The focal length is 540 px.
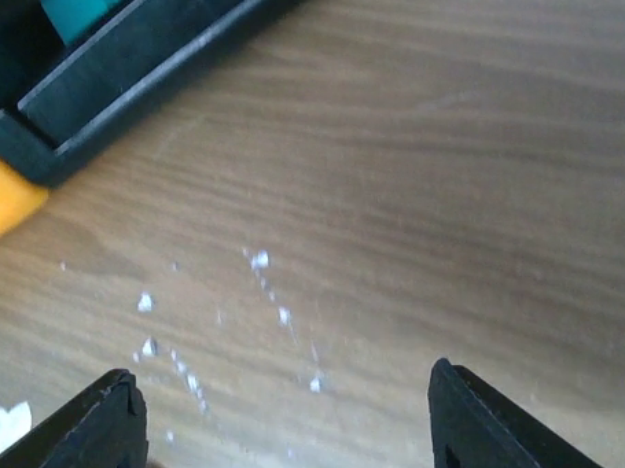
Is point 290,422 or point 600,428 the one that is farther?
point 290,422

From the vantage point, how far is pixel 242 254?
0.17 m

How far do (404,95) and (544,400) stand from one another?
87mm

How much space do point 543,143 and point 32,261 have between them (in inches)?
7.12

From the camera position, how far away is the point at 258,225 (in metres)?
0.17

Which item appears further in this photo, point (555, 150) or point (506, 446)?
point (555, 150)

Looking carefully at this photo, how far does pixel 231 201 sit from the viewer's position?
6.70 inches

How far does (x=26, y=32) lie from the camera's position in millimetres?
166

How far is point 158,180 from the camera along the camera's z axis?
182 millimetres

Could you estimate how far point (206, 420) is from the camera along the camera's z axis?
16.8 centimetres

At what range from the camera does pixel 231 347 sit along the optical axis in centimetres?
16.6

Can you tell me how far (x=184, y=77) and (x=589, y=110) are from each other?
107 millimetres

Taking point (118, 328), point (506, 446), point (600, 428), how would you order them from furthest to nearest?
point (118, 328) > point (600, 428) > point (506, 446)

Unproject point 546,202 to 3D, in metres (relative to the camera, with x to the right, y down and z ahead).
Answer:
(0.058, -0.008, 0.137)

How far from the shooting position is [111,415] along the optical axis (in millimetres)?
83

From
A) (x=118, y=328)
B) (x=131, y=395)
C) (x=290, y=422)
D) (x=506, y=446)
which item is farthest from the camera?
(x=118, y=328)

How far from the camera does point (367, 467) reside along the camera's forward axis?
0.487 feet

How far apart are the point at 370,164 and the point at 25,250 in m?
0.14

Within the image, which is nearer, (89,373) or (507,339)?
(507,339)

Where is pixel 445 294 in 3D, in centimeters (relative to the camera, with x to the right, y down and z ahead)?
(3.5, 1.6, 14.4)

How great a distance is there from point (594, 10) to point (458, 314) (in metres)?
0.08

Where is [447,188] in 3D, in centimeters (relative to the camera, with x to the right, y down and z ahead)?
(3.6, -1.2, 14.6)

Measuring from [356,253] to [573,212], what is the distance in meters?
0.06
